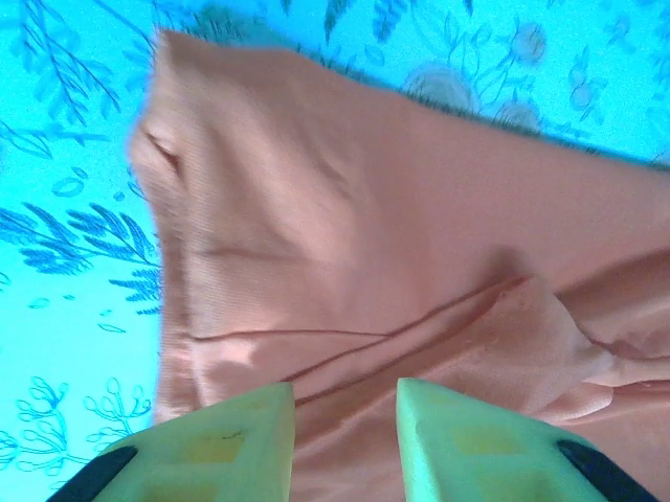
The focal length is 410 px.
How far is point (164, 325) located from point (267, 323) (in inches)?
1.45

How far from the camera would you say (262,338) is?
15.8cm

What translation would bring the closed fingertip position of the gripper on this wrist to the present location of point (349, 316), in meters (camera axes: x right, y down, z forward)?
(0.003, -0.008, 0.074)

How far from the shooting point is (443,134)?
0.570 ft

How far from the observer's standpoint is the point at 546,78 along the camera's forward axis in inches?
7.49

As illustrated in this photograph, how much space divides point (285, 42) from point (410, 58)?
53 millimetres

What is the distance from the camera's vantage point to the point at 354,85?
0.160m

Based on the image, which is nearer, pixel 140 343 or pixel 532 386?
pixel 140 343

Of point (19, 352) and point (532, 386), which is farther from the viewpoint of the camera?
point (532, 386)

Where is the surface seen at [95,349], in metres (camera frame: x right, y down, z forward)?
(-0.086, 0.035, 0.144)

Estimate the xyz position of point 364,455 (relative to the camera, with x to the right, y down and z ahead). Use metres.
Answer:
(0.011, 0.087, 0.173)

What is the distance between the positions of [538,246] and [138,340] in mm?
179

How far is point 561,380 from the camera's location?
0.630 ft

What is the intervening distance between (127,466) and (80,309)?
10.1cm

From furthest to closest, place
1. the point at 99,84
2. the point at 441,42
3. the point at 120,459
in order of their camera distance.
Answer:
1. the point at 441,42
2. the point at 99,84
3. the point at 120,459

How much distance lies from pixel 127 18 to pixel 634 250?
9.96 inches

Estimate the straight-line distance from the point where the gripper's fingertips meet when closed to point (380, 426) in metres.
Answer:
0.092

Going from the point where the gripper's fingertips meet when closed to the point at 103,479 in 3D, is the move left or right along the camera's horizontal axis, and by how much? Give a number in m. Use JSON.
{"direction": "left", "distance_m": 0.035}

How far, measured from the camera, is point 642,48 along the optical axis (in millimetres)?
206

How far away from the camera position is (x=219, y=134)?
0.143 m

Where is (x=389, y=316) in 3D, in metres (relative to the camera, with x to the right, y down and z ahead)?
(0.022, 0.028, 0.175)

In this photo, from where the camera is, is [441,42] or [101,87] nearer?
[101,87]

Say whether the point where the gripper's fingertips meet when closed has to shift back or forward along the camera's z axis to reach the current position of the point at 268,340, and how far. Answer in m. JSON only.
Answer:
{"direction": "forward", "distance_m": 0.065}

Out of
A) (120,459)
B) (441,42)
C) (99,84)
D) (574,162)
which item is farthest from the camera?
(574,162)

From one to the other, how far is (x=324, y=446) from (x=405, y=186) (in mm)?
113

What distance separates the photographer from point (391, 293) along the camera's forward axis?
0.571 ft

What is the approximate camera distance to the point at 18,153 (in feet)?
0.429
